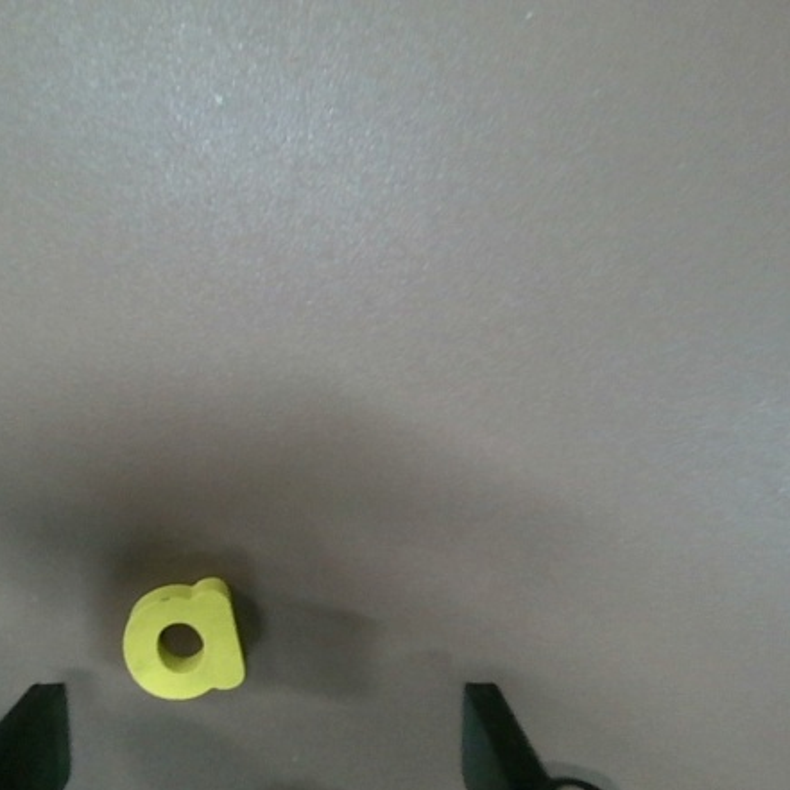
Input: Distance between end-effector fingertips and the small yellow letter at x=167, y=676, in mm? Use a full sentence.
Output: The gap between the jaw tips and the small yellow letter at x=167, y=676 is about 27 mm.
